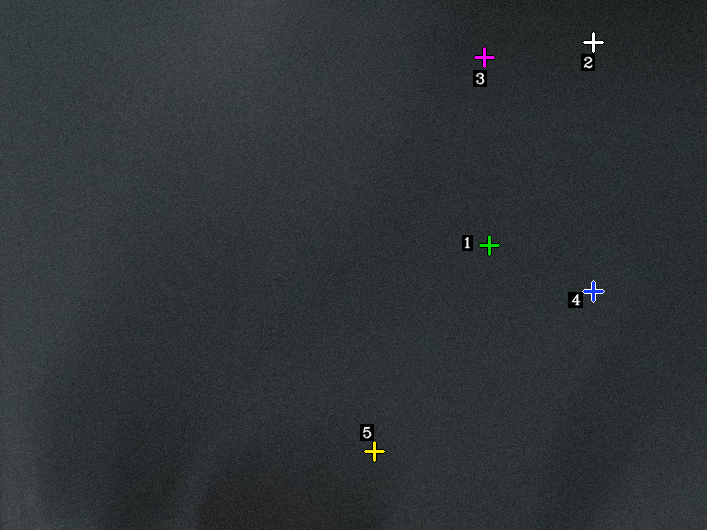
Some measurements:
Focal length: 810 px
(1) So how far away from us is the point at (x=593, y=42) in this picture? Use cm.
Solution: 22.5
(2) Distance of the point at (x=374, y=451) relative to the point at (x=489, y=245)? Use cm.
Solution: 6.7
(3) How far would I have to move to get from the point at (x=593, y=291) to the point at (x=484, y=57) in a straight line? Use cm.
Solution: 7.1
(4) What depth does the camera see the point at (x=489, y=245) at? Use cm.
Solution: 22.8
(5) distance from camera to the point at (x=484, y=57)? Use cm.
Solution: 22.5
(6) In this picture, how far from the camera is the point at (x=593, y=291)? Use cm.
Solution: 22.9
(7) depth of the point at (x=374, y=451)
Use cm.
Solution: 23.0
